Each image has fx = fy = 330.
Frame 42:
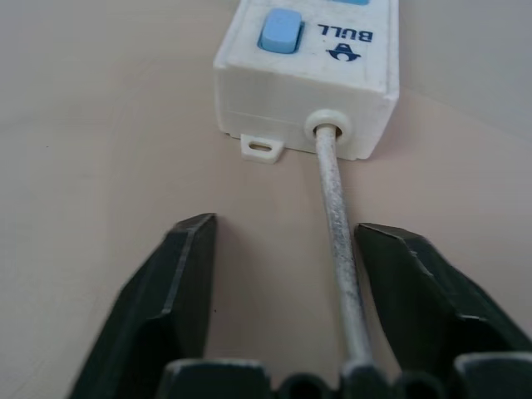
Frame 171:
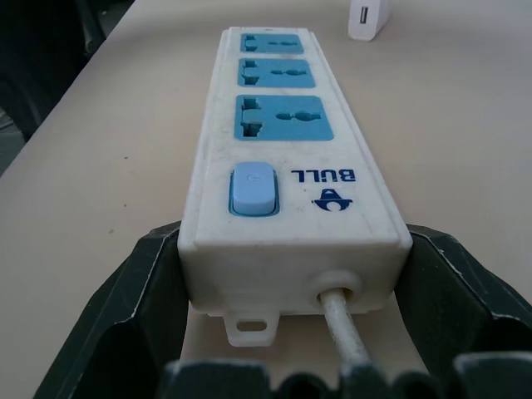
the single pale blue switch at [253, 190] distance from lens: 8.2 cm
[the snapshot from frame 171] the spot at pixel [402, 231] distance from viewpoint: 7.8 cm
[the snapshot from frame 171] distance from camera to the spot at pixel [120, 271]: 6.8 cm
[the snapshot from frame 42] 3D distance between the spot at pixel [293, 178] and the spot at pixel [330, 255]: 3.3 cm
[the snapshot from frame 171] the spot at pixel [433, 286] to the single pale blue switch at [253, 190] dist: 4.6 cm
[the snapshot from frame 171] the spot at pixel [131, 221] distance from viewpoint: 13.2 cm
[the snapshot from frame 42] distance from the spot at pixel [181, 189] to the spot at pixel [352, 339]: 7.4 cm
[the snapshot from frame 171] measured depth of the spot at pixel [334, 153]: 10.1 cm
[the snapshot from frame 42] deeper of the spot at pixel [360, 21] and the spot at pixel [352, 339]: the spot at pixel [360, 21]
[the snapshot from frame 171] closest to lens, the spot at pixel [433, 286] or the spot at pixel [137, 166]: the spot at pixel [433, 286]
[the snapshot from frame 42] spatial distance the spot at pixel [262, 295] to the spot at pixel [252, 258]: 1.2 cm
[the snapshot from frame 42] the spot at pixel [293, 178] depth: 12.4 cm
